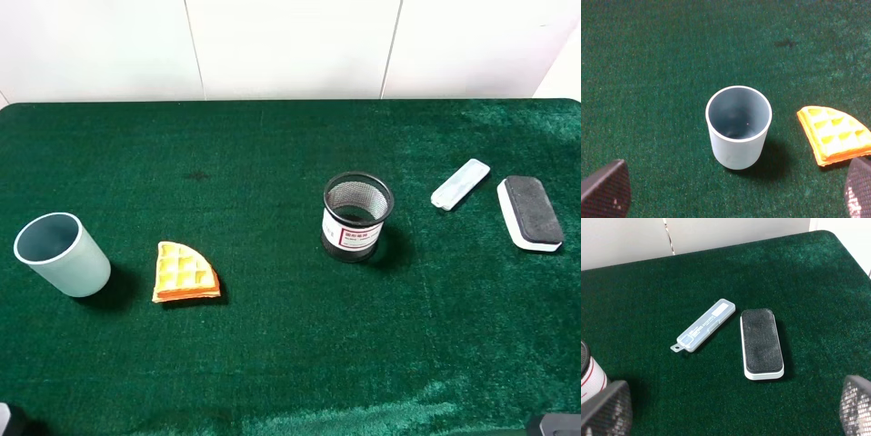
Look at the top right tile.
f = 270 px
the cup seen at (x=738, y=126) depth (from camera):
38.0 cm
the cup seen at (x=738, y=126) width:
6.8 cm
